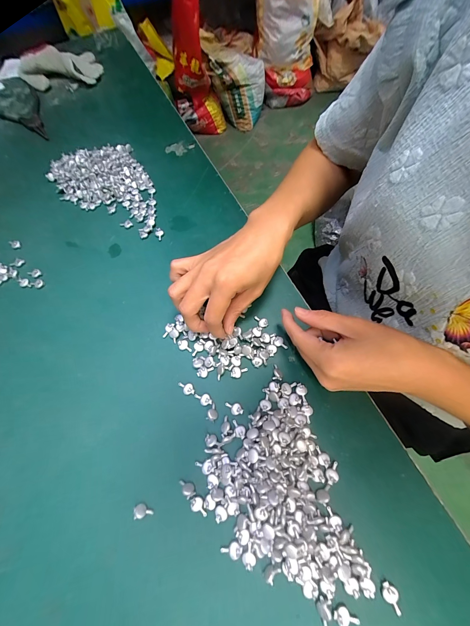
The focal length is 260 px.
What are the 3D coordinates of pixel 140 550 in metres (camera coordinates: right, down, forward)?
(-0.076, 0.191, 0.208)

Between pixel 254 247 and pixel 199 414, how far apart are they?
0.549 feet

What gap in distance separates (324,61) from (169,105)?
181.9 centimetres

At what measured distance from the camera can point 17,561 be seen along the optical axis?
210mm

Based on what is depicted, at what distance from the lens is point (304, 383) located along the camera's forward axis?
0.258 meters

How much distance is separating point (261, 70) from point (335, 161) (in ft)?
5.518

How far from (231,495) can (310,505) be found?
0.066 metres

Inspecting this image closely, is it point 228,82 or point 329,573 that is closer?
point 329,573

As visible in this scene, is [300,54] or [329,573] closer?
[329,573]

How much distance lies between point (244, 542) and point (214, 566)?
1.11 inches

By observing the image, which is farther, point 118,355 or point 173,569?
point 118,355

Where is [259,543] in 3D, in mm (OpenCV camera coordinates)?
(19, 181, 203)

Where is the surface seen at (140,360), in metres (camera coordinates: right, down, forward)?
(-0.100, 0.050, 0.276)

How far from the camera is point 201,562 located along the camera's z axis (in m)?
0.204

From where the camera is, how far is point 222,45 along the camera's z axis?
1649 mm

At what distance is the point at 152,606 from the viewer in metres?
0.196

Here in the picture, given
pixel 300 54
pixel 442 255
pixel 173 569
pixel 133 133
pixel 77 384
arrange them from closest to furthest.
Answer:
pixel 442 255, pixel 173 569, pixel 77 384, pixel 133 133, pixel 300 54

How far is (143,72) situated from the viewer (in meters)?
0.515

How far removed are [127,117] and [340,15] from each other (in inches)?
68.41

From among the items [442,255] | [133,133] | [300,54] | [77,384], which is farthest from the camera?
[300,54]

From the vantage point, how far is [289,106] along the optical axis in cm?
173.9

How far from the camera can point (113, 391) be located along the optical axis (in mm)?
263

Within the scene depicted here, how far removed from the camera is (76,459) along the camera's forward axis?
240mm
